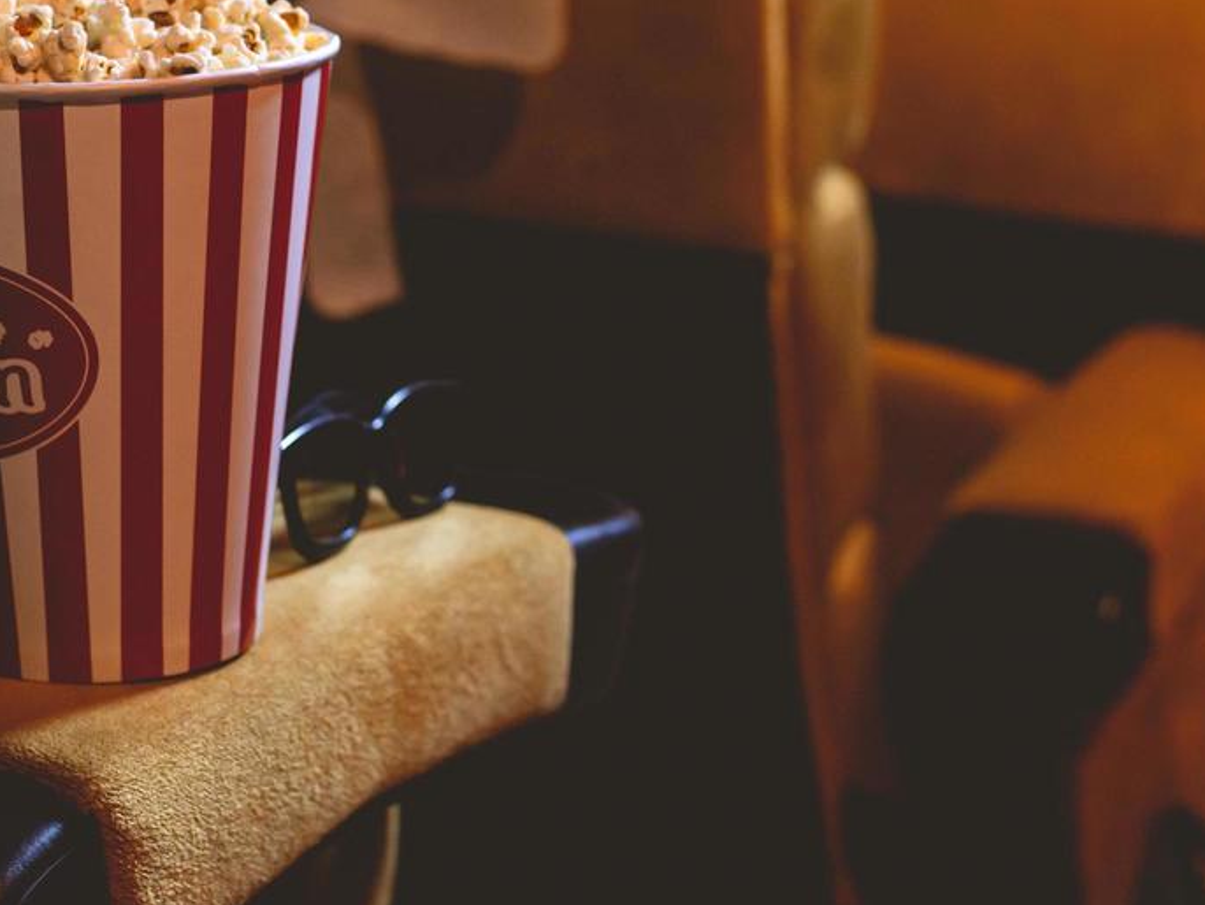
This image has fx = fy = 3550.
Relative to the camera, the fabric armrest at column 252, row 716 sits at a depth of 41.1 inches.
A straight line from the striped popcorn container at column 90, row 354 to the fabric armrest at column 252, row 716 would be 4.7 inches long.
